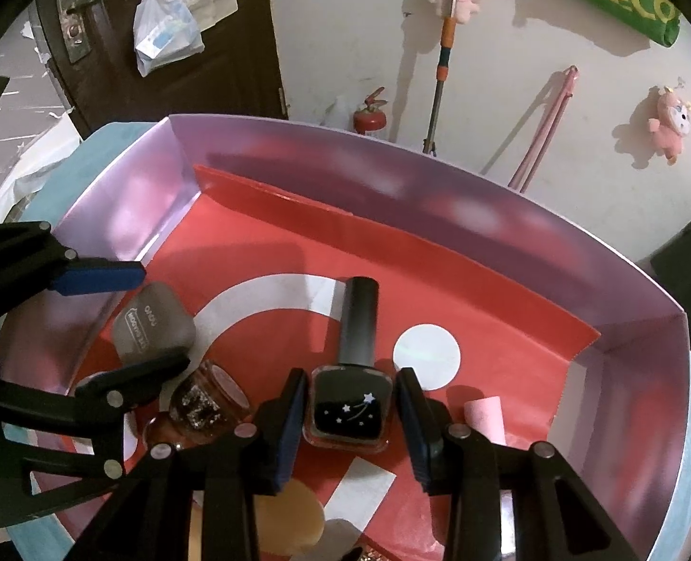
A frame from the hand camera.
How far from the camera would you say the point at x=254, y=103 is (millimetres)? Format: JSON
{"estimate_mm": 993}
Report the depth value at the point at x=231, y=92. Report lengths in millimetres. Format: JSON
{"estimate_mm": 855}
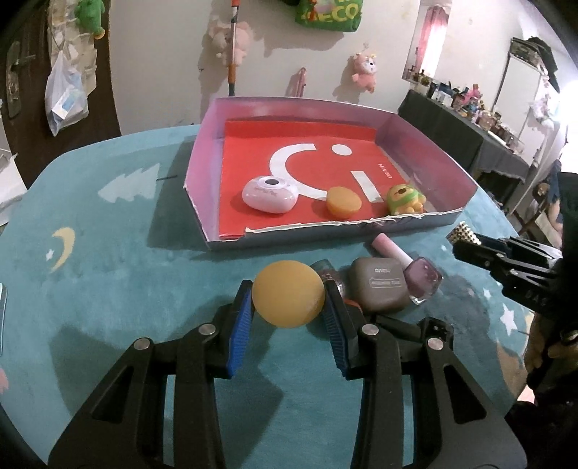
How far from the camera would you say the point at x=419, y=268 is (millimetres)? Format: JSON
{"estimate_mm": 171}
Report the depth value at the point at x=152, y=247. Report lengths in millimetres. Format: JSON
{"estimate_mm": 175}
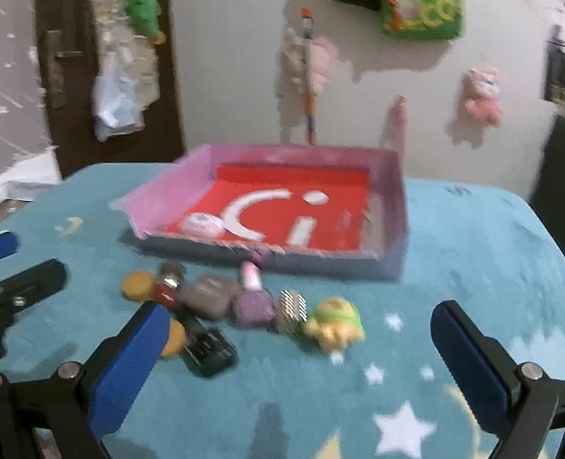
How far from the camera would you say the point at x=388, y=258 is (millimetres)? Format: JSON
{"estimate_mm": 284}
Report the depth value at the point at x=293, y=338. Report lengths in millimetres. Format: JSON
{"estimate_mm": 259}
